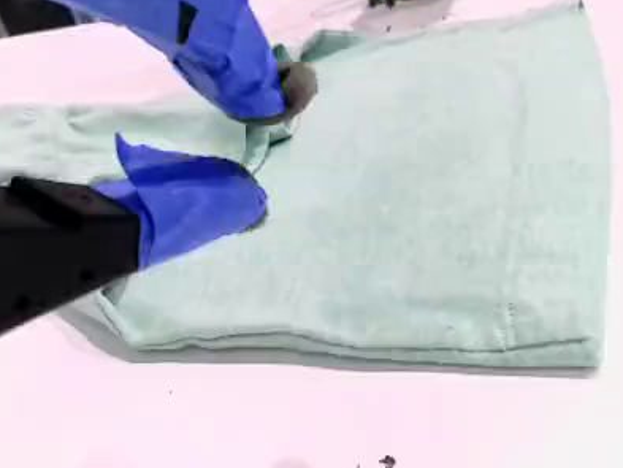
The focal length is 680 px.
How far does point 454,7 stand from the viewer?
17.08 inches

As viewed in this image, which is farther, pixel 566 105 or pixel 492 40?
pixel 492 40

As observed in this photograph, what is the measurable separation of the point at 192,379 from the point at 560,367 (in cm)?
8.1

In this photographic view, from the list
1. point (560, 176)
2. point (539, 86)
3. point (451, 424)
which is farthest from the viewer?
point (539, 86)

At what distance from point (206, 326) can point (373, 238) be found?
0.053 metres

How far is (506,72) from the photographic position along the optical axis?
29.2 centimetres

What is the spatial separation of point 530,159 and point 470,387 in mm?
104

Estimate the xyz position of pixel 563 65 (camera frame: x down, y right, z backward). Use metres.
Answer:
(-0.078, 0.106, -0.282)

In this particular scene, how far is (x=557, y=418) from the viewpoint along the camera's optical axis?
12.8 centimetres

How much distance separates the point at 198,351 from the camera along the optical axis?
0.170 metres

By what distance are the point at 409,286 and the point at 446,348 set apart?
0.025m

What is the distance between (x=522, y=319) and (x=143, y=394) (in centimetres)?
8.7

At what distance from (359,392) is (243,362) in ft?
0.103

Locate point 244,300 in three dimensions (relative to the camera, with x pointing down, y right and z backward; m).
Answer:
(0.018, -0.017, -0.174)

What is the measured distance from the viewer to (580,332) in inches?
5.55

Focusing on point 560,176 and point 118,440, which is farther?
point 560,176

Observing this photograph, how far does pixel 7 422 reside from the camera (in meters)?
0.164

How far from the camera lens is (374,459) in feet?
0.425

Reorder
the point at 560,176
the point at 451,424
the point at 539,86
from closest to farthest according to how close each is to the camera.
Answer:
the point at 451,424, the point at 560,176, the point at 539,86

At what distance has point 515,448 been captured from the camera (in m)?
0.125

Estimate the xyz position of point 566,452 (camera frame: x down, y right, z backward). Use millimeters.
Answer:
(42, 44, -121)

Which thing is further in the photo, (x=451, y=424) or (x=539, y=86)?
(x=539, y=86)

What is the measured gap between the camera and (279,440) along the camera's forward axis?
0.456 ft
